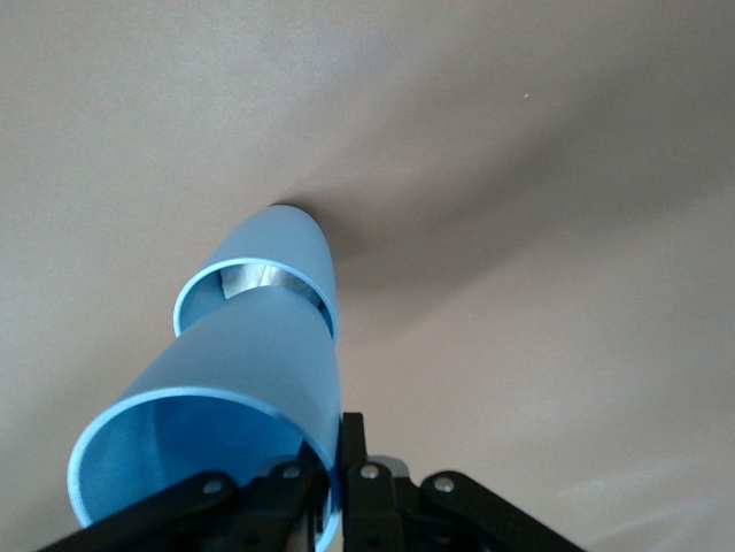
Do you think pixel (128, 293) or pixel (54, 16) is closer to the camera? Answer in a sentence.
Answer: Comparing how far pixel (128, 293) and pixel (54, 16) are from the camera, the nearer is pixel (54, 16).
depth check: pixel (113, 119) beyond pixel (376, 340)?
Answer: no
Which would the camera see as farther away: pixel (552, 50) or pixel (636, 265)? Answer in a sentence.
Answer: Comparing how far pixel (552, 50) and pixel (636, 265) are from the camera, the farther is pixel (636, 265).
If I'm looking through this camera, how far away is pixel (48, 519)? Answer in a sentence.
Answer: From the viewpoint of this photo, pixel (48, 519) is 455 millimeters away.
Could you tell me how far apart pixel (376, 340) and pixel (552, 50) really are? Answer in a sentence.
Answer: A straight line from pixel (376, 340) to pixel (552, 50) would be 224 millimeters long.
